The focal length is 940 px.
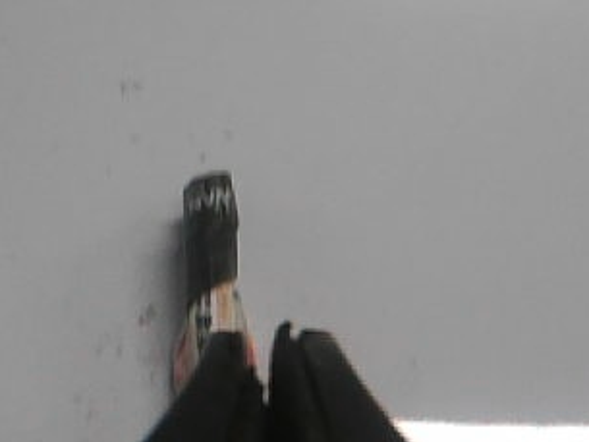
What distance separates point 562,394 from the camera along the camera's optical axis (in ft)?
1.17

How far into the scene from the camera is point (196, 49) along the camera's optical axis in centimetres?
38.9

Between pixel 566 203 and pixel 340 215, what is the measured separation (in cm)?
8.9

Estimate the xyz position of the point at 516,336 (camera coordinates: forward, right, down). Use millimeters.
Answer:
(363, 84, 44)

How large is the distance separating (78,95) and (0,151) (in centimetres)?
3.8

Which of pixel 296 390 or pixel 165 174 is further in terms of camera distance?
pixel 165 174

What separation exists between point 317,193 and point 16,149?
0.398 feet

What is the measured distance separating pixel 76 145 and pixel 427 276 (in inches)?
5.84

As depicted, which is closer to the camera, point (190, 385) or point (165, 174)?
point (190, 385)

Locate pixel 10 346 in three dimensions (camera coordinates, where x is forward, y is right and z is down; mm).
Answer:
(355, -106, 47)

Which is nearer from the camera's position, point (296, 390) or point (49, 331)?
point (296, 390)

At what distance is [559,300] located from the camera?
1.204 ft

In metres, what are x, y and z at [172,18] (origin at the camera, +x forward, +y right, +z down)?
(0.392, -0.051, -0.085)

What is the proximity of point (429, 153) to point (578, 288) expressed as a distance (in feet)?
0.25

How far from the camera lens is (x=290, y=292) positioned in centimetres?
36.4

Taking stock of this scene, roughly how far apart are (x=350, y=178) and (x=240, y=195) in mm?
44

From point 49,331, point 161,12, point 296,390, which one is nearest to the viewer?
point 296,390

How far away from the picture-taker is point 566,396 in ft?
1.17

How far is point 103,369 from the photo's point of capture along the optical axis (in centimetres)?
35.4

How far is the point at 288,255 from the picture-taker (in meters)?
0.37

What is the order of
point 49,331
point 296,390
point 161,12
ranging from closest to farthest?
point 296,390 < point 49,331 < point 161,12

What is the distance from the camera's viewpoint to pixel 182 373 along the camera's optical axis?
1.115ft

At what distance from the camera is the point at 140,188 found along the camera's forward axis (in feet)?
1.22
